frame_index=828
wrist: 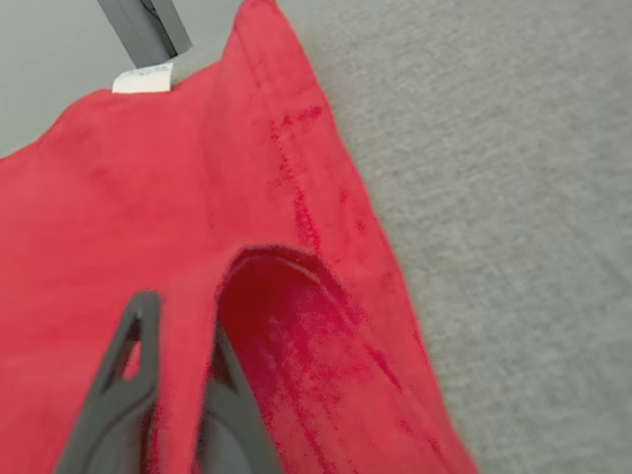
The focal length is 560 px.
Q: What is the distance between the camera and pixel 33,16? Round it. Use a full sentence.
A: In camera coordinates, pixel 33,16 has a depth of 0.51 m.
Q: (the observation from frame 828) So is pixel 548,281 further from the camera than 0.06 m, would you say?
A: Yes.
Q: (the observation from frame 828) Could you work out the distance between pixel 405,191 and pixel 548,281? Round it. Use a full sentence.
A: Measured in 3D, the distance from pixel 405,191 to pixel 548,281 is 0.04 m.
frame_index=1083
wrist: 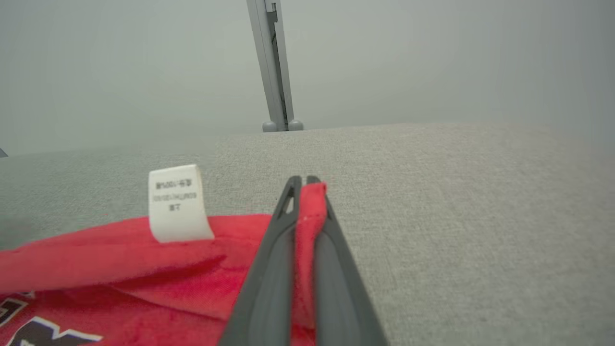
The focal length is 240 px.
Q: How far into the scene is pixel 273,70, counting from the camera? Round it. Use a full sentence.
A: In this image, the depth of pixel 273,70 is roughly 0.56 m.
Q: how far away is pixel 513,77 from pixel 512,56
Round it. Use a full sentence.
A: A straight line from pixel 512,56 to pixel 513,77 would be 0.05 m long.
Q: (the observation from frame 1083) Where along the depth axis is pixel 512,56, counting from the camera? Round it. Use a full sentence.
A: The distance from the camera to pixel 512,56 is 0.49 m.
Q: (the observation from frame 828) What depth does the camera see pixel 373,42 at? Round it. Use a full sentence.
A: The camera's distance to pixel 373,42 comes out to 0.21 m.
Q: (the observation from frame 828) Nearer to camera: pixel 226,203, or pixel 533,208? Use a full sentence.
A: From the camera's viewpoint, the closer of pixel 226,203 and pixel 533,208 is pixel 533,208.
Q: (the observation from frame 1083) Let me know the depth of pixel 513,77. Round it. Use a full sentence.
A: The camera's distance to pixel 513,77 comes out to 0.52 m.
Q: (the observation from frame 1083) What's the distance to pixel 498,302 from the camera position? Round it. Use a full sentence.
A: The distance between the lens and pixel 498,302 is 0.13 m.
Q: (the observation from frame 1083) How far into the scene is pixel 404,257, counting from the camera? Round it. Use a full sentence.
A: The depth of pixel 404,257 is 0.16 m.
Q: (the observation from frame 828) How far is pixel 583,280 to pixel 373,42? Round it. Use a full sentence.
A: The segment joining pixel 583,280 and pixel 373,42 has a length of 0.12 m.
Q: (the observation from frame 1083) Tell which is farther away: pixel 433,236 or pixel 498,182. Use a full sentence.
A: Between pixel 433,236 and pixel 498,182, the object deeper in the scene is pixel 498,182.
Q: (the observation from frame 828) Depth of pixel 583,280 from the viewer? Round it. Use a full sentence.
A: From where the picture was taken, pixel 583,280 is about 0.12 m away.
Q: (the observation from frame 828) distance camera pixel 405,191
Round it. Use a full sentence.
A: Measured from the camera, pixel 405,191 is 0.15 m away.
